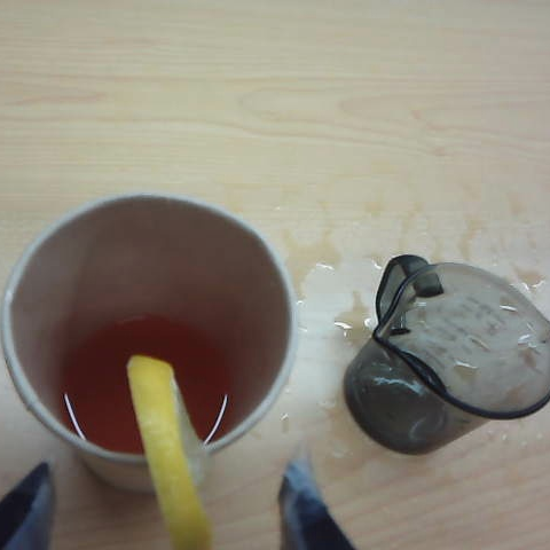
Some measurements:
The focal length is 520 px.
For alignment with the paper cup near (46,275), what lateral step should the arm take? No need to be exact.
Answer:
Left by 37 mm.
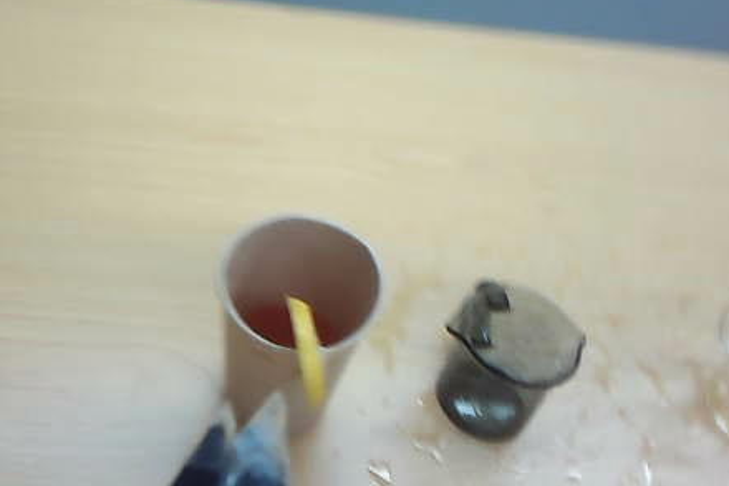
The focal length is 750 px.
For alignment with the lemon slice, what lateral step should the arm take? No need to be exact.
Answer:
Right by 9 mm.
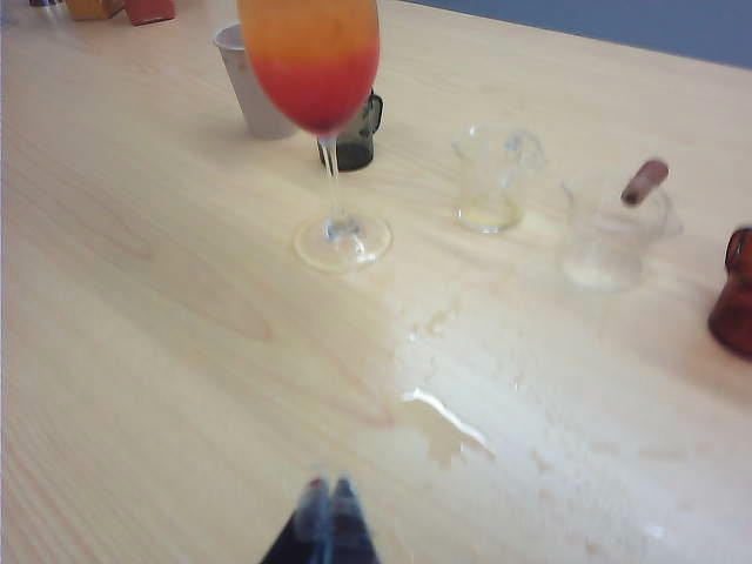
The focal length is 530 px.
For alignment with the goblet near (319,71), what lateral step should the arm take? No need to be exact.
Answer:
Left by 30 mm.
